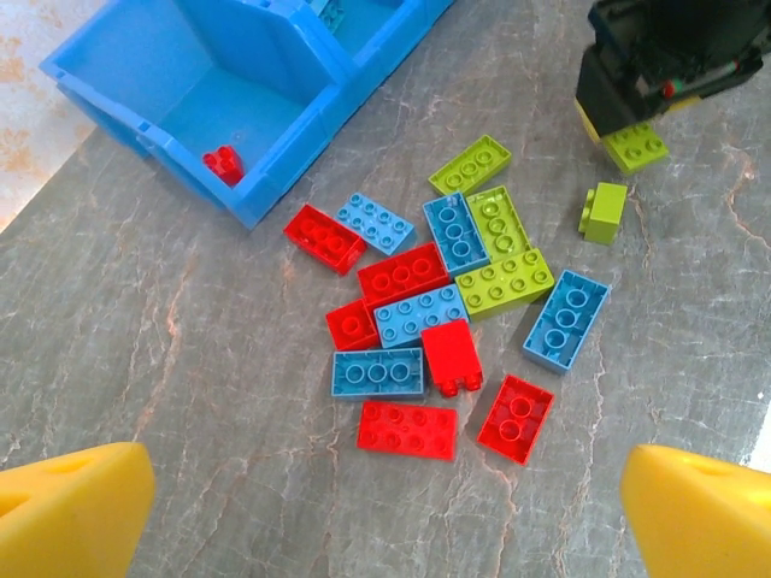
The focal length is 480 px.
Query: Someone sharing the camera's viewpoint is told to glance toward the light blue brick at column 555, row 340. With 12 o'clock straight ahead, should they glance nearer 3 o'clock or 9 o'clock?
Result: 3 o'clock
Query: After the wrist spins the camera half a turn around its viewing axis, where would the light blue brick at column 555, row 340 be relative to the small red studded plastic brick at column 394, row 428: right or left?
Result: left
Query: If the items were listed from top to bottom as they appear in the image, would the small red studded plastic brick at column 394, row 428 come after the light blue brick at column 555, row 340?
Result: yes
